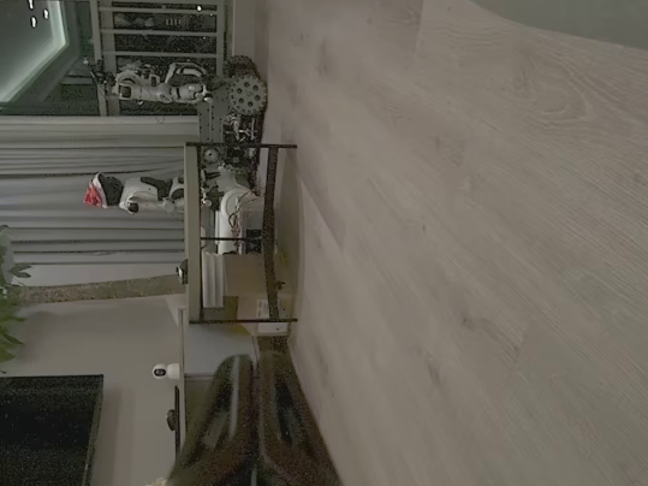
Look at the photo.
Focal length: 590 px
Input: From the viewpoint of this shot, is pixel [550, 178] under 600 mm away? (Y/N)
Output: N
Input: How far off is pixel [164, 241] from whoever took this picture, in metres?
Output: About 4.007 m
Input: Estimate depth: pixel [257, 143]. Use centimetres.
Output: About 360.6 cm
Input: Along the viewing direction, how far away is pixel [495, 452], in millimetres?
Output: About 1000 mm
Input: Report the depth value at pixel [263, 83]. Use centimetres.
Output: About 333.0 cm
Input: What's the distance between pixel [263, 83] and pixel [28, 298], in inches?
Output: About 71.1 in
